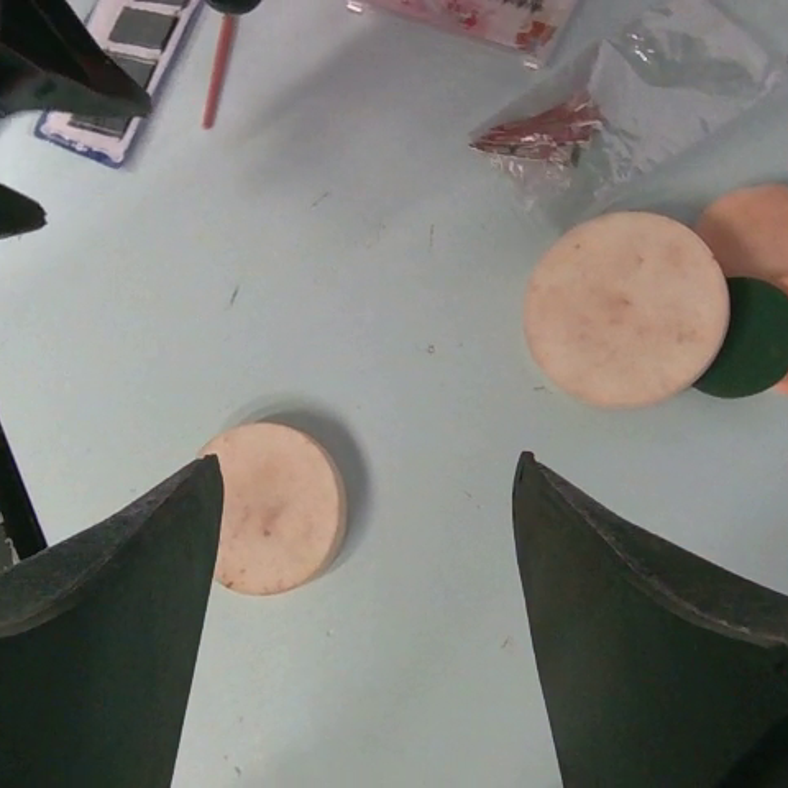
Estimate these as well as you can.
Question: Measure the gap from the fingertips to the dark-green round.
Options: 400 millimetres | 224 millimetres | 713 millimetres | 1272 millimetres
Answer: 224 millimetres

